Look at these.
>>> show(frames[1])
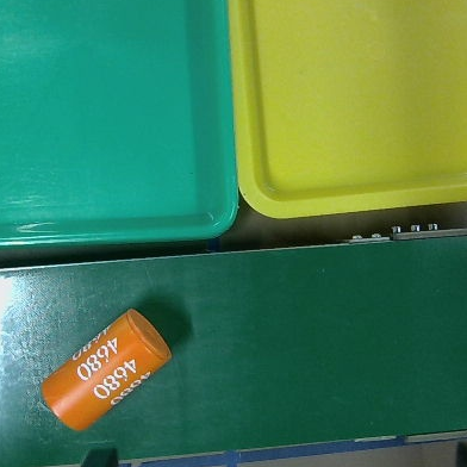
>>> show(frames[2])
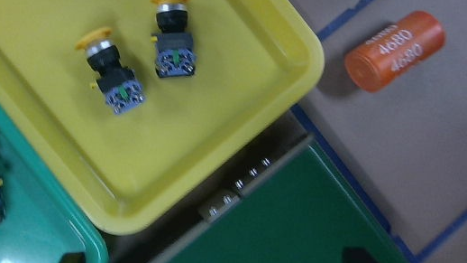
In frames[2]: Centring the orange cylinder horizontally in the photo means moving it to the left.
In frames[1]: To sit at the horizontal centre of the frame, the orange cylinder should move right.
